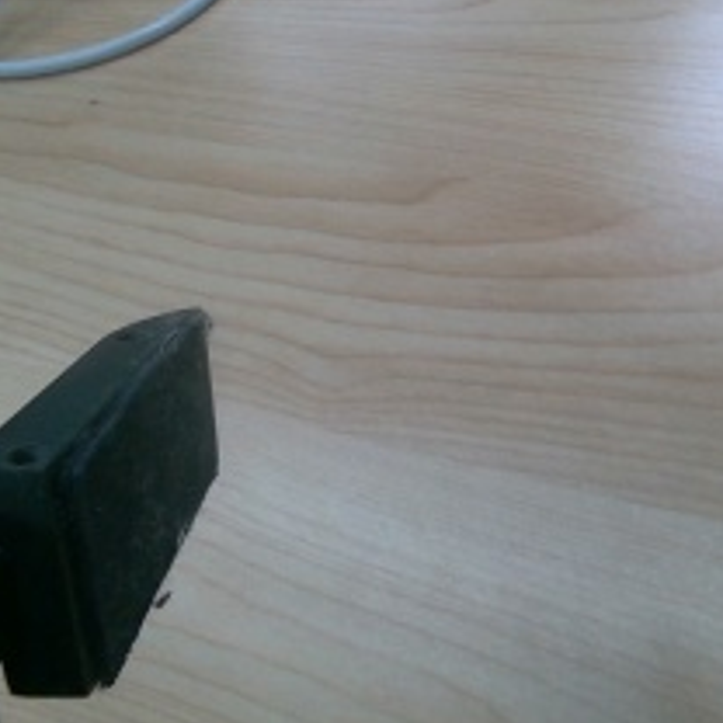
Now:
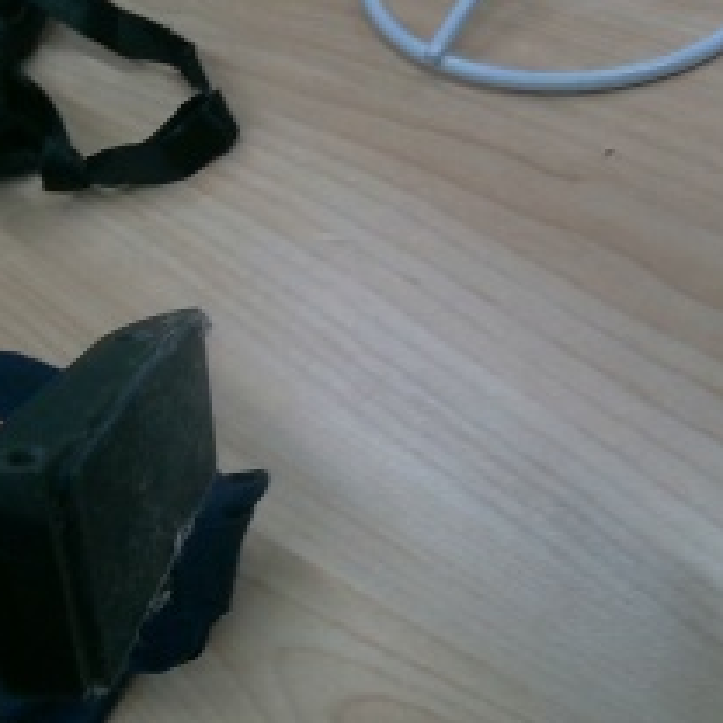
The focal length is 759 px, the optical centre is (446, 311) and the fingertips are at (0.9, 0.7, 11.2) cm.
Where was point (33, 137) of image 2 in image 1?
out of view
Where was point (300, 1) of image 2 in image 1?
out of view
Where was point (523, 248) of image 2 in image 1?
[22, 176]
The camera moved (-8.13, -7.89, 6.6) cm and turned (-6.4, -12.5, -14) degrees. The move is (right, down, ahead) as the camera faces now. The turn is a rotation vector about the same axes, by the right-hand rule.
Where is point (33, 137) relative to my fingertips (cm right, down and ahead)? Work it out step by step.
Same point in image 1: out of view, so can't triangulate
Depth by eye ≈ 20.2 cm
Right of the camera = (x − centre x) × depth ÷ focal length = (33 − 446) × 20.2 ÷ 759 = -11.0 cm
Down from the camera = (y − centre y) × depth ÷ focal length = (137 − 311) × 20.2 ÷ 759 = -4.6 cm
From the fingertips = (right, down, depth) − fingertips = (-11.0, -4.6, 20.2) − (0.9, 0.7, 11.2) = (-11.9, -5.3, 9.0) cm
Would the fingertips close on that exact spot? no
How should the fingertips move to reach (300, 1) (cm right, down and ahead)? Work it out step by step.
Same point in image 1: out of view, so can't triangulate
Depth by eye ≈ 25.2 cm
Right of the camera = (x − centre x) × depth ÷ focal length = (300 − 446) × 25.2 ÷ 759 = -4.8 cm
Down from the camera = (y − centre y) × depth ÷ focal length = (1 − 311) × 25.2 ÷ 759 = -10.3 cm
From the fingertips = (right, down, depth) − fingertips = (-4.8, -10.3, 25.2) − (0.9, 0.7, 11.2) = (-5.7, -11.0, 14.0) cm
Would the fingertips close on that exact spot? no
